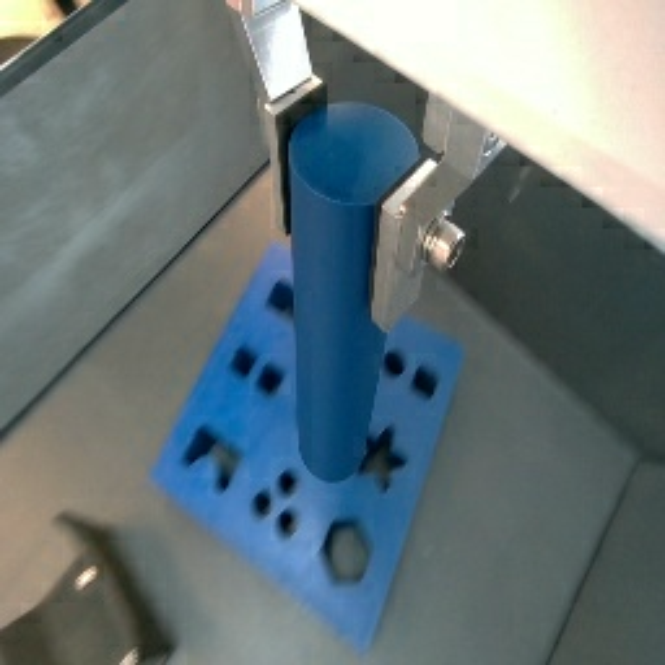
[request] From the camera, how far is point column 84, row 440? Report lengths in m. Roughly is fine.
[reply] around 0.45 m
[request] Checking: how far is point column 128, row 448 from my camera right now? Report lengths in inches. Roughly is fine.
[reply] around 17 in
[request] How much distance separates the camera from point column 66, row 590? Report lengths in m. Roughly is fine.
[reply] around 0.39 m
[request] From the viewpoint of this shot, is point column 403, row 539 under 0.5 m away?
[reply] yep
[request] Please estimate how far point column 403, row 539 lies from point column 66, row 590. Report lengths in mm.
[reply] around 328 mm
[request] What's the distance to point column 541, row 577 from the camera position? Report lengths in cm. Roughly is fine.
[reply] around 38 cm
